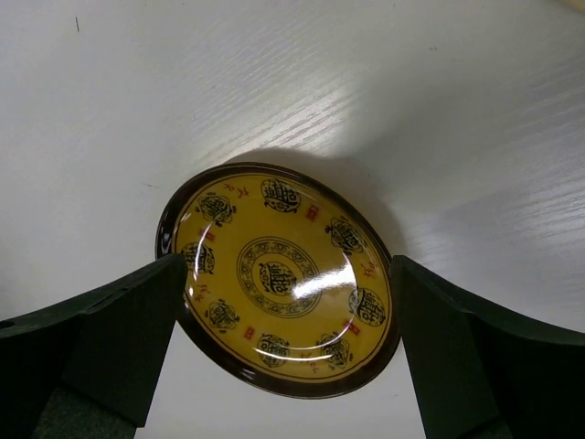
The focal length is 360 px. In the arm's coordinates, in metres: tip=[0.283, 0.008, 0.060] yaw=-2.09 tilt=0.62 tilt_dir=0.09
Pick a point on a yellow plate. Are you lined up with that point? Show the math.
Yellow plate: at (289, 308)
Where the gripper would land if it went straight down: (321, 225)
Error right in the image ≈ -0.020 m
Error up in the image ≈ -0.058 m
Image right, in the arm's axes = (cos(yaw), sin(yaw)) = (cos(-2.09), sin(-2.09)) = (-0.496, -0.868)
Image up, in the arm's axes = (-sin(yaw), cos(yaw)) = (0.868, -0.496)
Move = error right × image right + error up × image up = -0.020 × (-0.496, -0.868) + (-0.058) × (0.868, -0.496) = (-0.040, 0.046) m
Target = tip + move = (0.283, 0.008) + (-0.040, 0.046) = (0.243, 0.054) m
Length of the move = √((-0.040)² + 0.046²) = 0.061 m
Lined up (within 0.02 m)? 0.061 ≥ 0.02, so no
